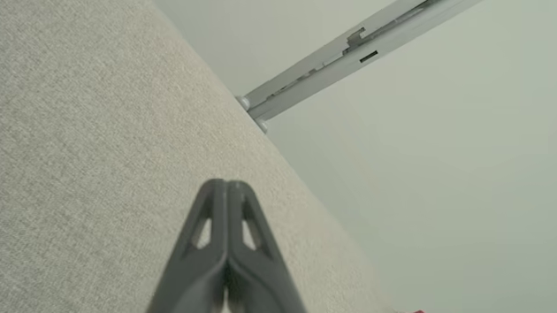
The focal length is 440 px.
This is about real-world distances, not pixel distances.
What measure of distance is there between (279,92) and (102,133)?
656 millimetres

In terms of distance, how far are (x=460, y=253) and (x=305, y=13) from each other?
0.719m

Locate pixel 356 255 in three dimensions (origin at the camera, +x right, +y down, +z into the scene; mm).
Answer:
(103, 133, 592)

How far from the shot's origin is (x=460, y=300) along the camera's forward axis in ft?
3.994

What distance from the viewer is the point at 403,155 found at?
974 mm

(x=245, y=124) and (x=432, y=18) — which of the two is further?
(x=432, y=18)

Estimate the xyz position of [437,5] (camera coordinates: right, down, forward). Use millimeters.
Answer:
(269, -258, 790)

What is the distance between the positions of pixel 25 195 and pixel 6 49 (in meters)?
0.086

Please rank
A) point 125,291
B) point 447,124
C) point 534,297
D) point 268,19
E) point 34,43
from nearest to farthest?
point 125,291 → point 34,43 → point 268,19 → point 447,124 → point 534,297

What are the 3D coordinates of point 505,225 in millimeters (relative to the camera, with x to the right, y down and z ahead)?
(523, 163, 1077)

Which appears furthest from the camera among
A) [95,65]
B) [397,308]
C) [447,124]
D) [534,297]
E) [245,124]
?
[534,297]

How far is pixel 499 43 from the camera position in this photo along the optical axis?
0.833 metres

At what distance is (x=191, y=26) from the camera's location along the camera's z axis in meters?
0.797

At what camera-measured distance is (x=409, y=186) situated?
101.9cm

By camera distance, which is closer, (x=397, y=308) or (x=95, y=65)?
(x=95, y=65)

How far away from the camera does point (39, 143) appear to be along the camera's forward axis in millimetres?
206

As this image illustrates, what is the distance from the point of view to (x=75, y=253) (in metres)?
0.198

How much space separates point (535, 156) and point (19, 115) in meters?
1.011

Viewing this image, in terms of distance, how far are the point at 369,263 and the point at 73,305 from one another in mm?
507

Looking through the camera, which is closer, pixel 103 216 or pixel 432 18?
pixel 103 216

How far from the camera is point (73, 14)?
280mm

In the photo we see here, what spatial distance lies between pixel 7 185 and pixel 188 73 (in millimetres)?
240

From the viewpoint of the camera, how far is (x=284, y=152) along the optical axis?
0.970 meters
